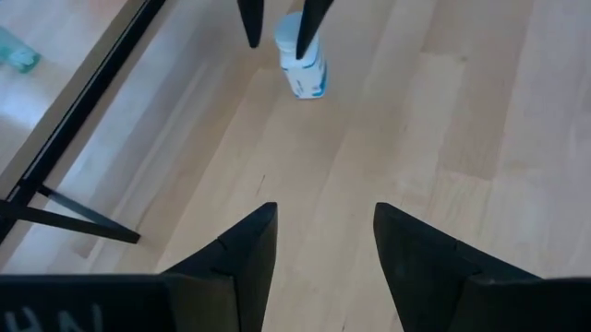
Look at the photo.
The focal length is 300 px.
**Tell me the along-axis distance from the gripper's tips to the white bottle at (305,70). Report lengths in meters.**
0.239 meters

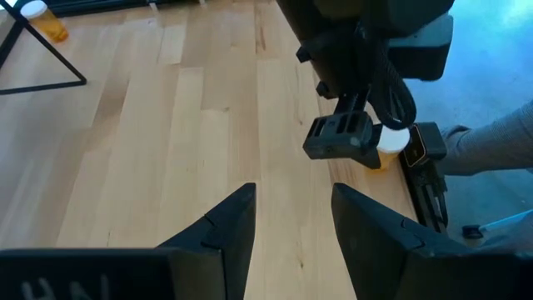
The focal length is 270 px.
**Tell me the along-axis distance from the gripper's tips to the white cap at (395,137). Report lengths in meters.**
0.201 meters

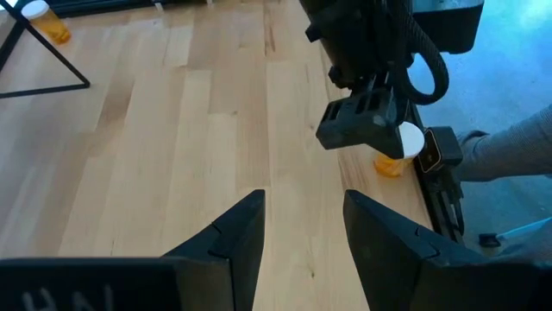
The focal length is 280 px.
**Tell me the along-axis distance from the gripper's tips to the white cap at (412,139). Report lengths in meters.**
0.204 meters

